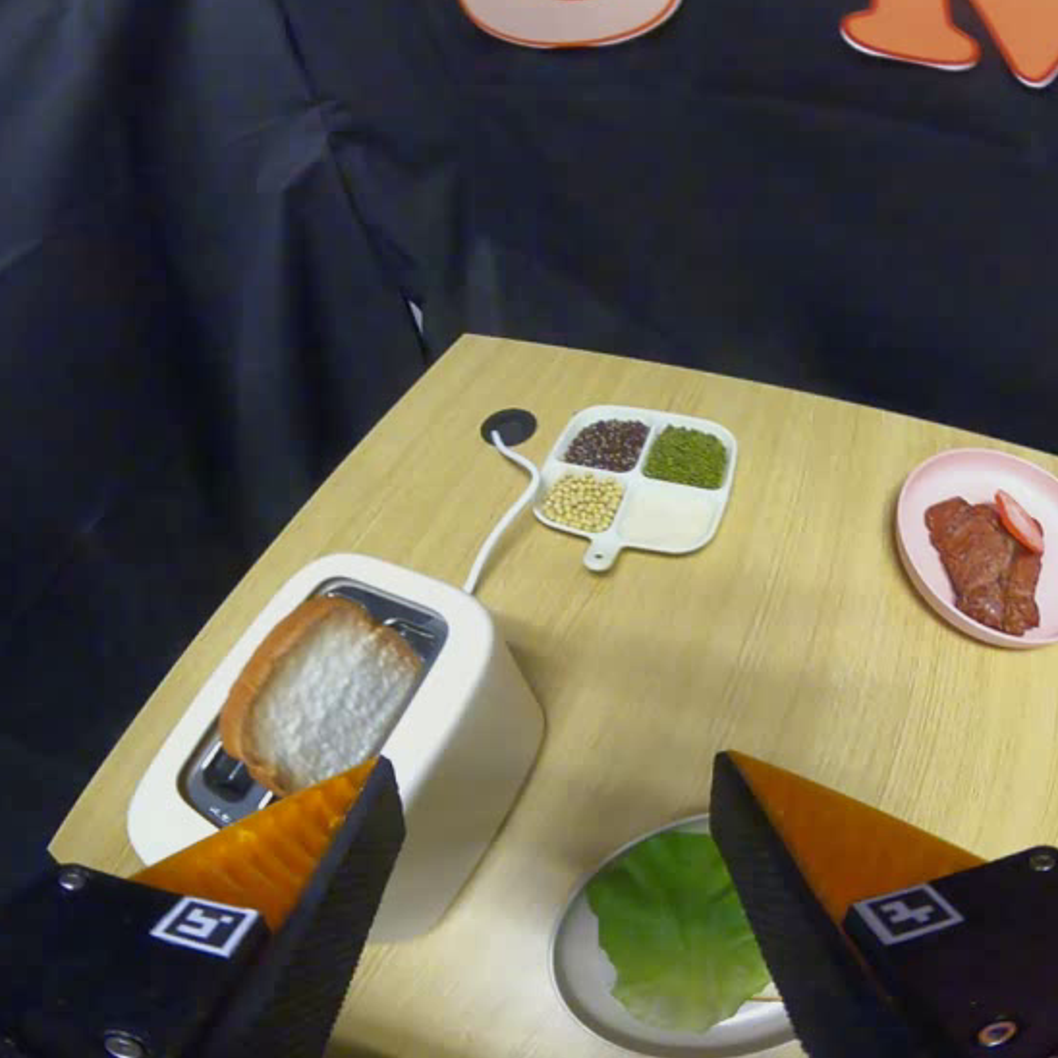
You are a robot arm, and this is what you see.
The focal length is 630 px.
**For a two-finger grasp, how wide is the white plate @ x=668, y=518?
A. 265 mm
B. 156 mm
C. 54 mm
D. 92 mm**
B.

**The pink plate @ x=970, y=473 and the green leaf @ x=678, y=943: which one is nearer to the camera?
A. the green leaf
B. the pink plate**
A.

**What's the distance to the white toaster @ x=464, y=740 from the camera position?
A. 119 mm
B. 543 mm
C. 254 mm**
C.

